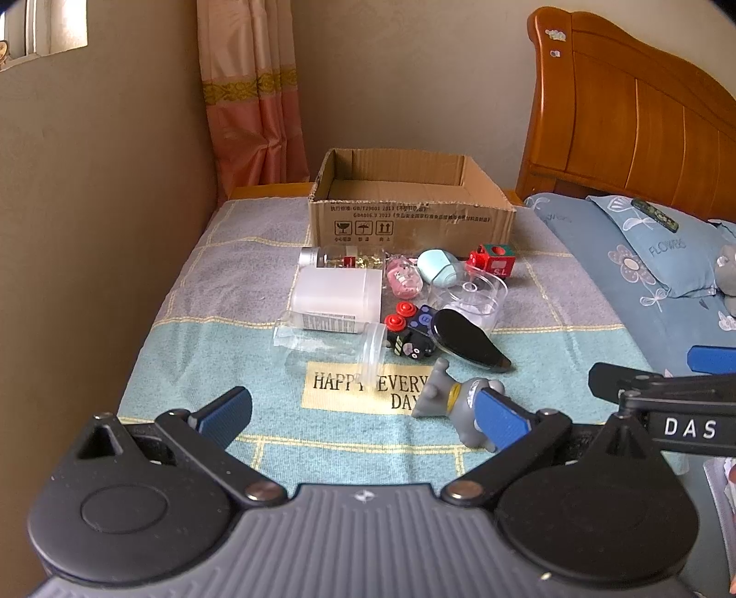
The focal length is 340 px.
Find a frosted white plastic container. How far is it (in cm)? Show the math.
Position in the image: (333, 291)
Opposite edges: (293, 291), (381, 296)
Span in pixels = √((381 - 293)² + (296 - 291)²) = 88 px
Physical span ≈ 8.0 cm
Depth = focal length × physical span / span in pixels = 340 × 8.0 / 88 = 30.9 cm
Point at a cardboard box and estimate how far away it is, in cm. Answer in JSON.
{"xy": [353, 210], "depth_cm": 37.3}
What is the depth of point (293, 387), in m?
0.28
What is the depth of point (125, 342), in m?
0.53
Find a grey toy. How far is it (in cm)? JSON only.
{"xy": [443, 391], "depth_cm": 23.7}
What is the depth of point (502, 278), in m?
0.37
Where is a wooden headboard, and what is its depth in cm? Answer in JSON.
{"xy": [629, 119], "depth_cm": 68.7}
